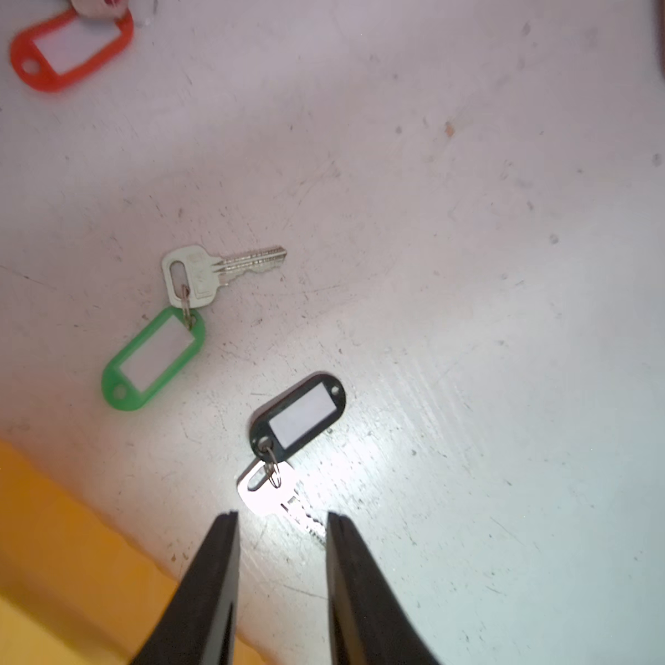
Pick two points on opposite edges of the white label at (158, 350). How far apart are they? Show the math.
True size ≈ 3.0 cm
Opposite edges: (129, 380), (184, 326)
Apparent size = √((184 - 129)² + (380 - 326)²) = 77 px
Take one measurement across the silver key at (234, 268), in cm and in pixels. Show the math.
True size ≈ 5.1 cm
Opposite edges: (165, 282), (284, 258)
Apparent size = √((284 - 165)² + (282 - 258)²) = 121 px
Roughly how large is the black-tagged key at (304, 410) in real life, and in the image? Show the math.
True size ≈ 4.9 cm
Opposite edges: (252, 451), (341, 382)
Apparent size = √((341 - 252)² + (451 - 382)²) = 113 px
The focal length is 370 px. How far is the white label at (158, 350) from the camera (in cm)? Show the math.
Distance from the camera = focal length · true size / apparent size = 370 · 3.0 / 77 = 14.4 cm
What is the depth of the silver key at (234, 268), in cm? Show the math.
Distance from the camera = focal length · true size / apparent size = 370 · 5.1 / 121 = 15.6 cm
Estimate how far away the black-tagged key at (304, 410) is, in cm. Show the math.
Distance from the camera = focal length · true size / apparent size = 370 · 4.9 / 113 = 16.0 cm
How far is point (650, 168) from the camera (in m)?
0.20
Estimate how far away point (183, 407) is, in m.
0.16
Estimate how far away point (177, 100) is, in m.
0.15
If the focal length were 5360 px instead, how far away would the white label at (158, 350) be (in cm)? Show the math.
Distance from the camera = focal length · true size / apparent size = 5360 · 3.0 / 77 = 208.8 cm
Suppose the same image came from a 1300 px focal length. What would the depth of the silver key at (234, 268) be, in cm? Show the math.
Distance from the camera = focal length · true size / apparent size = 1300 · 5.1 / 121 = 54.8 cm
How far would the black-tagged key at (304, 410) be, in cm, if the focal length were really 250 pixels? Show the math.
Distance from the camera = focal length · true size / apparent size = 250 · 4.9 / 113 = 10.8 cm
